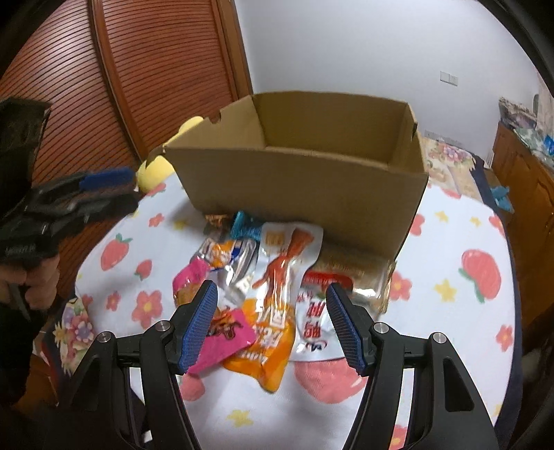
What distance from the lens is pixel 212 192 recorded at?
0.277 m

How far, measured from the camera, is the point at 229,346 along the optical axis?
0.162 m

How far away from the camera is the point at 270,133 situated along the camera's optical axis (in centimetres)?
42.9

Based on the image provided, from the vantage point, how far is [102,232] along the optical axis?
0.696 metres

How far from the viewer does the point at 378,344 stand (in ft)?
0.218

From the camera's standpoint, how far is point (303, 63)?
61.43 inches

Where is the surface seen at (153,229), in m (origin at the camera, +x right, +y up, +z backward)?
(-0.205, 0.001, -0.332)

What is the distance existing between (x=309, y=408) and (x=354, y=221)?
7.11 inches

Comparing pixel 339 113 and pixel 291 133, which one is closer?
pixel 339 113

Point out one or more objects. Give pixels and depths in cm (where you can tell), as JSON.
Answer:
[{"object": "teal wrapper", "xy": [244, 227], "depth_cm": 26.7}, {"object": "snack packets", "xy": [270, 283], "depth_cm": 20.8}, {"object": "orange-and-white pouch", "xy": [273, 311], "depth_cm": 18.4}, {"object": "bright pink packet", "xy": [225, 335], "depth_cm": 16.8}, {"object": "brown packet", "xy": [352, 274]}]

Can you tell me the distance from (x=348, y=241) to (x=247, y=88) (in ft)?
7.578

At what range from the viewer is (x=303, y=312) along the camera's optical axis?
0.633 feet

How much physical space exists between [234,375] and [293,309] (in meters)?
0.088

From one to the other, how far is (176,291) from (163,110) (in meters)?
0.921

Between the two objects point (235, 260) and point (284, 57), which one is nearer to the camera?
point (235, 260)

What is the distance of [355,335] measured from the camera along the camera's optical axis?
0.073 metres

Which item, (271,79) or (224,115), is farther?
(271,79)

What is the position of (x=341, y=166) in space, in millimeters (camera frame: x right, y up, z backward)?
(55, 49, -156)
